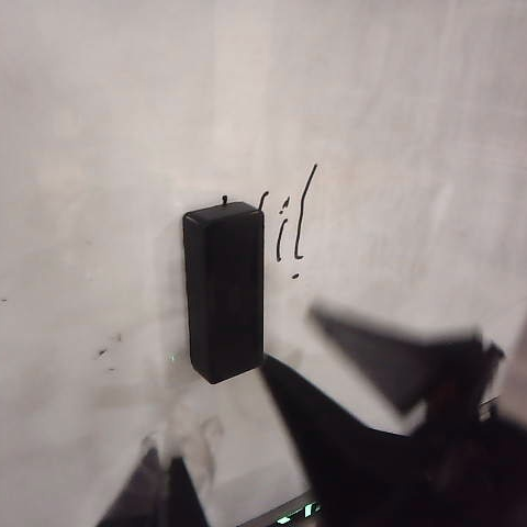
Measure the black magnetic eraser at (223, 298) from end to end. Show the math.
Real size ≈ 12.7 cm
Edge pixels: (223, 204), (223, 379)
Apparent size = 379 - 204 = 175 px
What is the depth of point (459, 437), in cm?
20.8
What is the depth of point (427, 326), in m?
0.521
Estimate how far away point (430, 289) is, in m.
0.501
